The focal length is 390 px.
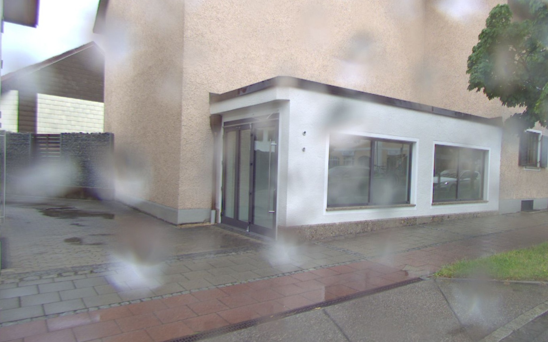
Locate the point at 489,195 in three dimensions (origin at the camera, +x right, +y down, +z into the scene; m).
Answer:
(6.74, 0.74, 11.71)

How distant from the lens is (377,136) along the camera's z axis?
8901 millimetres

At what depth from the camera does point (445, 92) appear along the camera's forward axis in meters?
13.9

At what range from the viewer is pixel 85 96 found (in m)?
34.2

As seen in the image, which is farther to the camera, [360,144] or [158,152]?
[360,144]

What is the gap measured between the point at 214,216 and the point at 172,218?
103 centimetres

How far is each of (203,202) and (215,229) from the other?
1.23 metres

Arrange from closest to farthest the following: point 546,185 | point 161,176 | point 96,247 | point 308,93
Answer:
point 96,247 → point 308,93 → point 161,176 → point 546,185

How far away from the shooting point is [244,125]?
8980 millimetres

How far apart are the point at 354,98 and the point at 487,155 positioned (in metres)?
6.05

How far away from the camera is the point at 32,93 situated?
31536 mm

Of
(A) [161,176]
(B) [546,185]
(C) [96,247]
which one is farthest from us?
(B) [546,185]

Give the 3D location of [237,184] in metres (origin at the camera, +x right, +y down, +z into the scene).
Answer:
(-0.96, 0.35, 10.52)

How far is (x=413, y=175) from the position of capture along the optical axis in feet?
31.9

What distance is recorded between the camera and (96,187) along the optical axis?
15542 millimetres

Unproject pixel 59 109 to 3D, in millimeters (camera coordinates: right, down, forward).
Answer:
(-17107, -4729, 32889)

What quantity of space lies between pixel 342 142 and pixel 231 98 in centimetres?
452

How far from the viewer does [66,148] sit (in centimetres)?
1637

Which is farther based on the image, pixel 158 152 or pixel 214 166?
pixel 158 152

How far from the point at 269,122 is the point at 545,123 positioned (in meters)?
5.73

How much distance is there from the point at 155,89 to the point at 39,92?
25440mm

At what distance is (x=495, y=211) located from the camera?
466 inches

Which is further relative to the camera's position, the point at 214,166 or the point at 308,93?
the point at 214,166
